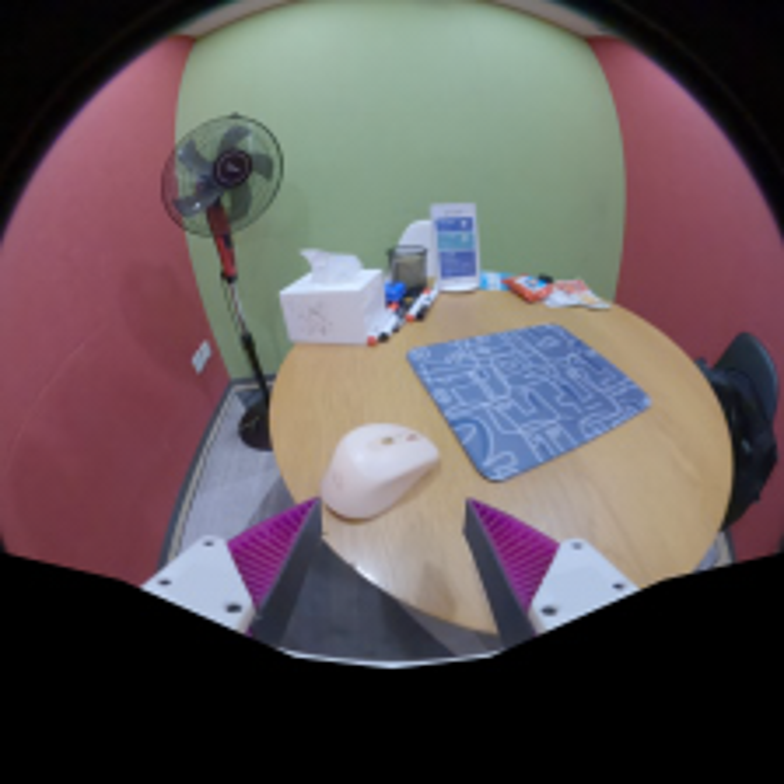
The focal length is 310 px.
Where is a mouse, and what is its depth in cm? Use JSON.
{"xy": [379, 470], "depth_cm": 24.1}
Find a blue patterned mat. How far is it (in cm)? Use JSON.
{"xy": [526, 386], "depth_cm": 36.3}
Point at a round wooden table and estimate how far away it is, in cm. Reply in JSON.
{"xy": [596, 446], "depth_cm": 27.6}
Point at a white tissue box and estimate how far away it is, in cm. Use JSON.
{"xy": [330, 299], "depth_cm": 44.3}
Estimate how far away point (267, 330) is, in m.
1.499
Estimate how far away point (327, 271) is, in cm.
44.6
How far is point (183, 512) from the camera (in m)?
0.976
